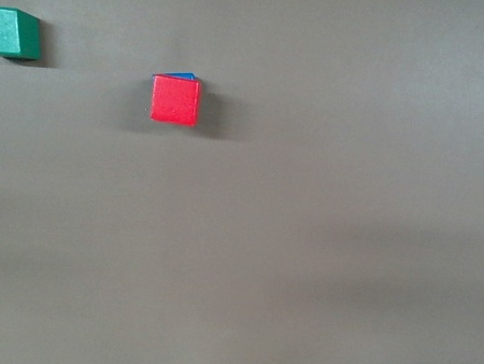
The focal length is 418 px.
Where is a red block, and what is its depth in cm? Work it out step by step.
Pixel: (175, 99)
Opposite edges: (172, 123), (178, 73)
Apparent size = sqrt((178 - 172)^2 + (123 - 73)^2) = 50 px
Physical size ≈ 5.5 cm
Distance from the camera = focal length * physical size / apparent size = 418 * 5.5 / 50 = 46.0 cm
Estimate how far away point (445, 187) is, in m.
0.598
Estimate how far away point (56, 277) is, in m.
0.610
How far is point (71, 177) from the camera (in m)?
0.571
